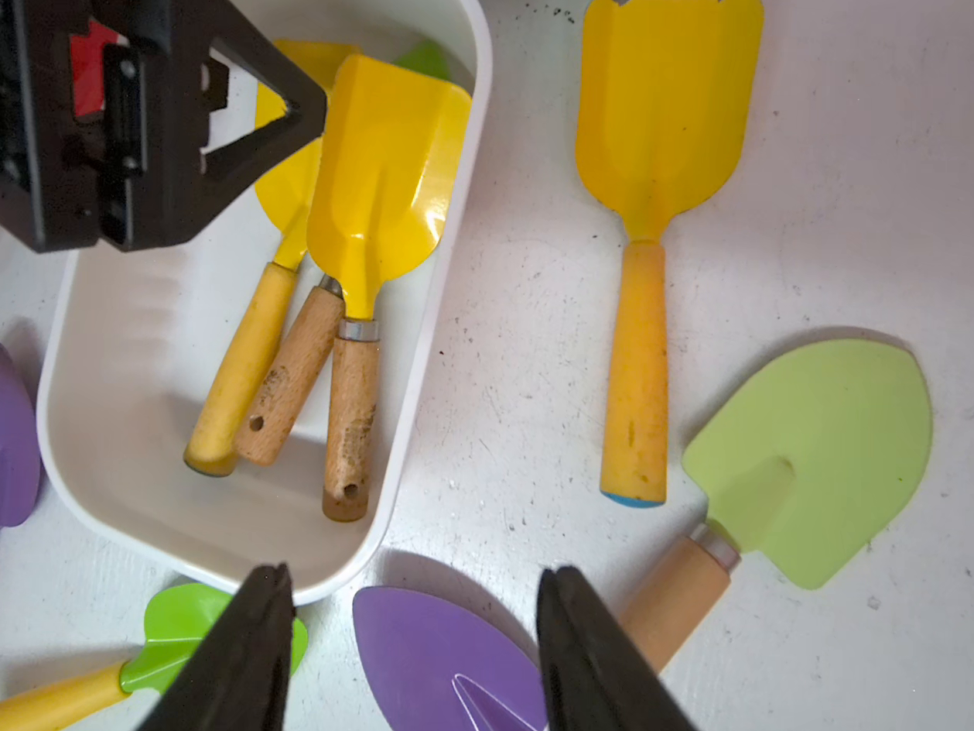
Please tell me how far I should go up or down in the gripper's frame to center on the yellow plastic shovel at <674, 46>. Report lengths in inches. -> Up: 3.1 in
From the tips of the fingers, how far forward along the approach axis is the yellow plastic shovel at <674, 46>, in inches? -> Approx. 7.6 in
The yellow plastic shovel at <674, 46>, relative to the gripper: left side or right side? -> Right
